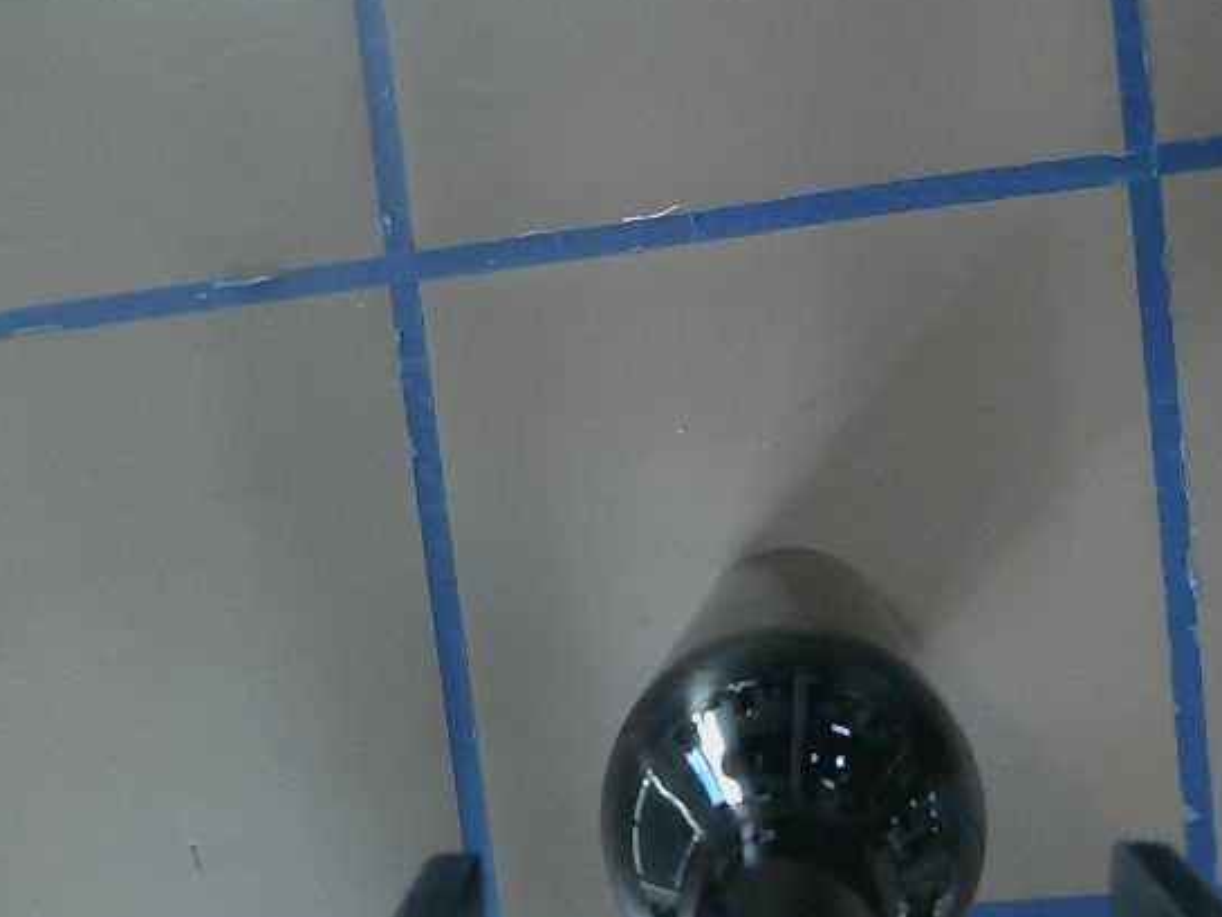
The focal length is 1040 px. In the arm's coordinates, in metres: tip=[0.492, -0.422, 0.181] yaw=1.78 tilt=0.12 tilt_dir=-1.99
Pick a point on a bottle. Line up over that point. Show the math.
Bottle: at (790, 792)
Where the gripper would land: (792, 869)
Error right in the picture ~ -0.001 m
Error up in the picture ~ 0.007 m
Picture right, in the arm's axes = (cos(yaw), sin(yaw)) = (cos(1.78), sin(1.78)) = (-0.208, 0.978)
Picture up, in the arm's axes = (-sin(yaw), cos(yaw)) = (-0.978, -0.208)
Move = error right * picture right + error up * picture up = -0.001 * (-0.208, 0.978) + 0.007 * (-0.978, -0.208) = (-0.007, -0.002) m
New position = tip + move = (0.492, -0.422) + (-0.007, -0.002) = (0.485, -0.424) m
Distance to move = sqrt((-0.007)**2 + (-0.002)**2) = 0.007 m
Already lined up (within 0.02 m)? 0.007 < 0.02, so yes
